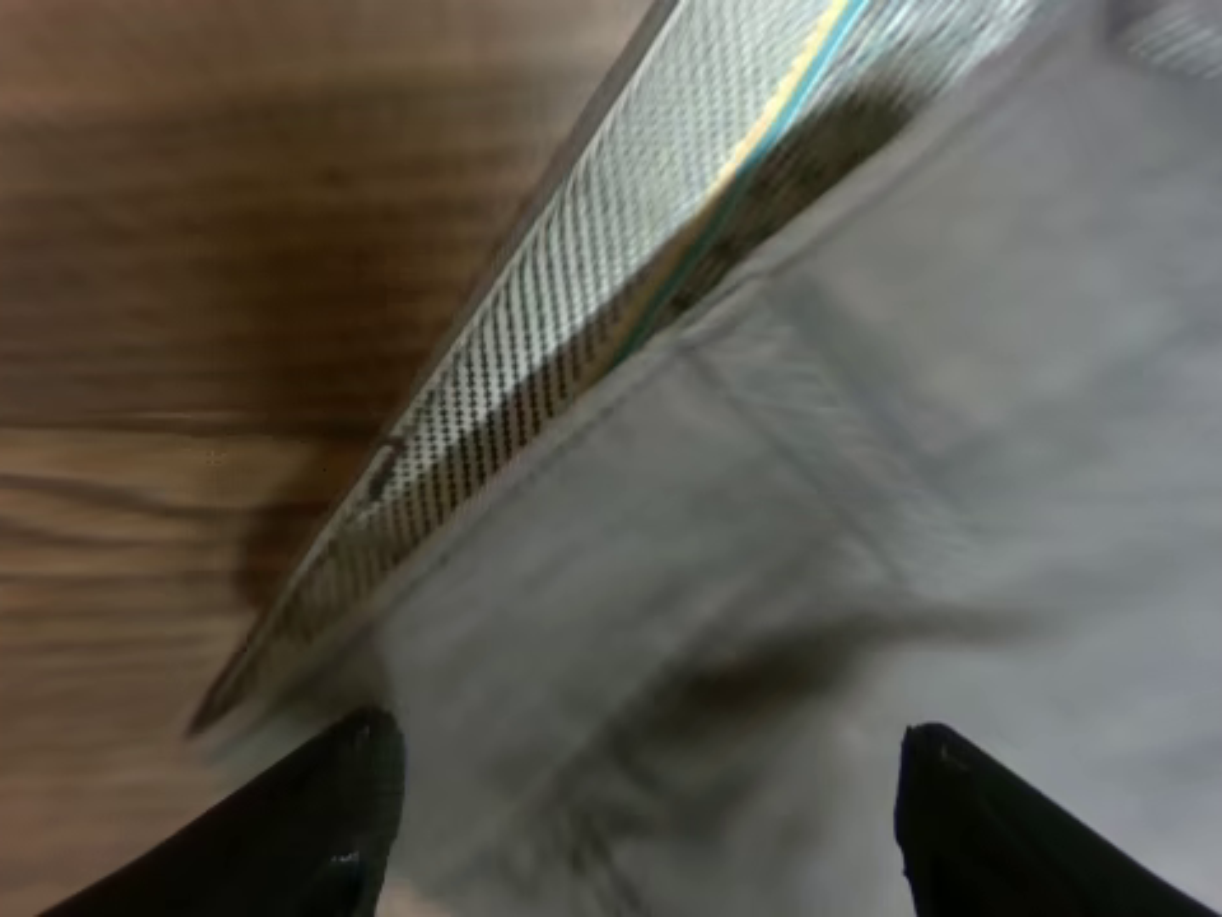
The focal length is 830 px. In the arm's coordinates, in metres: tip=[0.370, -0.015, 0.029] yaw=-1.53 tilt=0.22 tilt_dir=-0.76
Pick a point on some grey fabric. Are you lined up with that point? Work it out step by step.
Grey fabric: pixel (1019, 482)
Spot straight below the gripper: (609, 590)
Error right in the picture ≈ 0.071 m
Error up in the picture ≈ 0.015 m
Picture right, in the arm's axes = (cos(yaw), sin(yaw)) = (cos(-1.53), sin(-1.53)) = (0.041, -0.999)
Picture up, in the arm's axes = (-sin(yaw), cos(yaw)) = (0.999, 0.041)
Move = error right × picture right + error up × picture up = 0.071 × (0.041, -0.999) + 0.015 × (0.999, 0.041) = (0.018, -0.070) m
Goal = tip + move = (0.370, -0.015) + (0.018, -0.070) = (0.388, -0.085) m
Distance to move = √(0.018² + (-0.070)²) = 0.072 m
Lined up (within 0.02 m)? 0.072 ≥ 0.02, so no
